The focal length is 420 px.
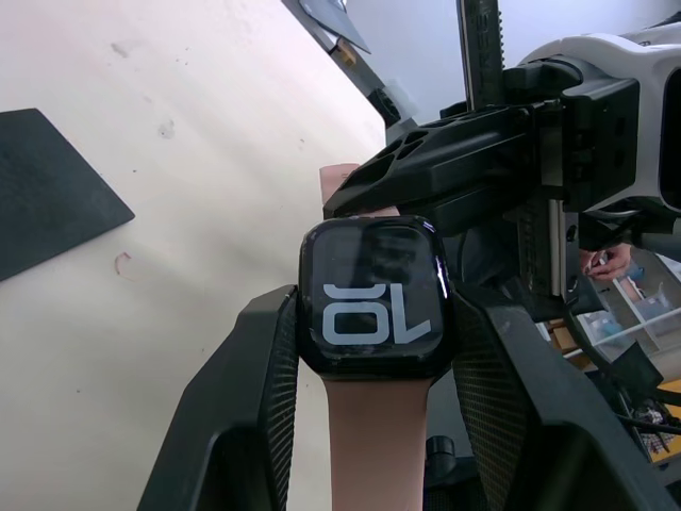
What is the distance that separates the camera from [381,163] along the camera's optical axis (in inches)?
4.29

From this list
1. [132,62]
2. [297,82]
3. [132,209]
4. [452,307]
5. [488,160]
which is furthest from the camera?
[297,82]

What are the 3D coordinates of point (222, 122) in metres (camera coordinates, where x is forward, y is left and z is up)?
(0.279, 0.076, 0.089)

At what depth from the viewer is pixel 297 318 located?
93mm

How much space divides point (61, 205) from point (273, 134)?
19.2cm

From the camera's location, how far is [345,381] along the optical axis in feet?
0.284

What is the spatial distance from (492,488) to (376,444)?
0.025 meters

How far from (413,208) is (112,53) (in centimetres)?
21.3

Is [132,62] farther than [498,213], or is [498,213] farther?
[132,62]

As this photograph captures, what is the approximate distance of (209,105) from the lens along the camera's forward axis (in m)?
0.278

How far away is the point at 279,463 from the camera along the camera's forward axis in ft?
0.229

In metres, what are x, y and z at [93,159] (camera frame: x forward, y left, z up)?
(0.183, 0.107, 0.043)

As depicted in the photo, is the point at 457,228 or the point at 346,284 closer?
the point at 346,284

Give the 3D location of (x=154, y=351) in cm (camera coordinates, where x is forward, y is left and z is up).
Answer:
(15.8, 6.9, -3.6)

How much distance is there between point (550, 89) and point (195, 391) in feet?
0.455

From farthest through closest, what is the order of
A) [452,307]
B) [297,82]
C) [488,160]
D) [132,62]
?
[297,82] → [132,62] → [488,160] → [452,307]

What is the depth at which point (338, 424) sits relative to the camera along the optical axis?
0.090 metres

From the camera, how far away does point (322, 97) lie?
1.527 ft

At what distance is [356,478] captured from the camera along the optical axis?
0.093 meters

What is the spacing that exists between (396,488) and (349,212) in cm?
6.6

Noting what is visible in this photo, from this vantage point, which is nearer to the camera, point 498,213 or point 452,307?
point 452,307

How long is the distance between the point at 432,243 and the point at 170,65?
0.809 feet

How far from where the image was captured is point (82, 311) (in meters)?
0.146
